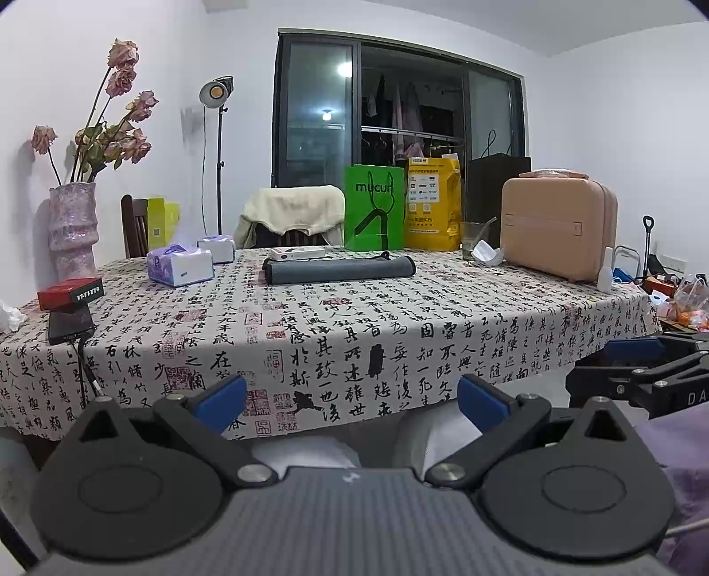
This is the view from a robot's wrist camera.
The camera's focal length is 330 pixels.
The scene depth at the phone located at column 69, row 326 is 330 mm.
The extra depth of the yellow bag located at column 432, row 204 over the red box located at column 71, row 293 is 607 mm.
The spot at pixel column 522, row 254 and the pink case located at column 559, row 228 sit about 143 mm from each other.
Relative to the camera, the dark grey towel located at column 339, row 270 sits at a depth of 617 mm.
